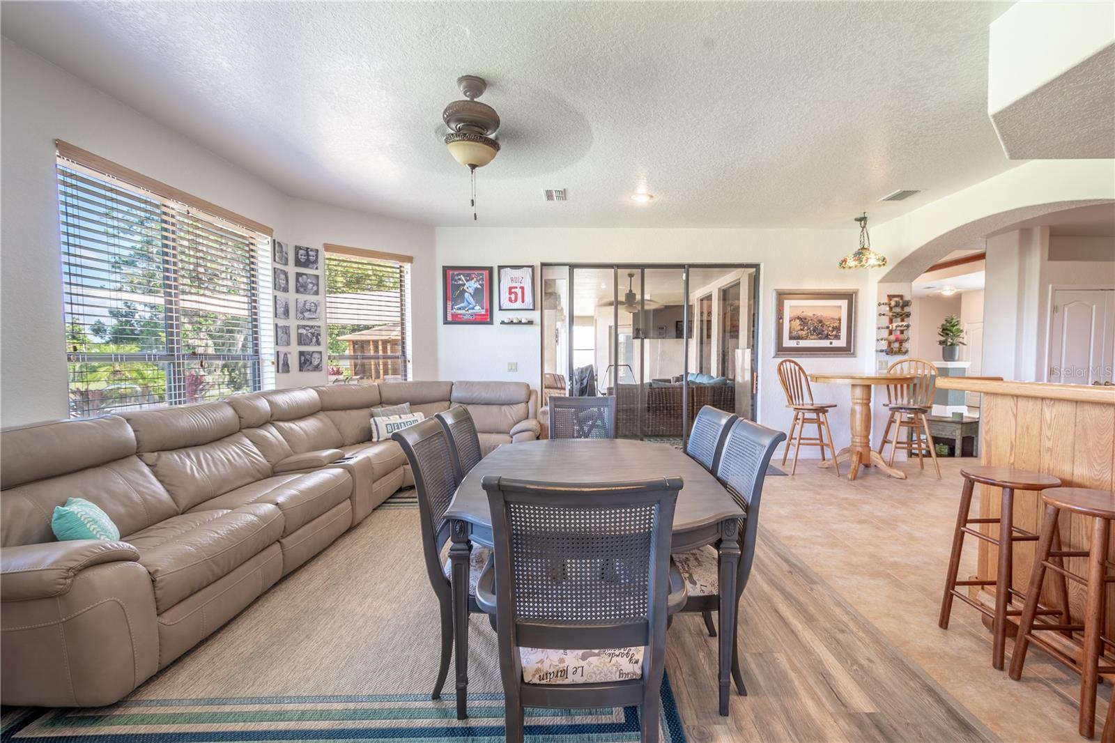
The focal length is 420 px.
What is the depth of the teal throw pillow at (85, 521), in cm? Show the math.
Opposite edges: (50, 527), (118, 528)
Actual size ≈ 27.6 cm
Apparent size = sqrt((118 - 50)^2 + (528 - 527)^2) = 68 px
Depth = focal length * actual size / apparent size = 420 * 27.6 / 68 = 170.5 cm
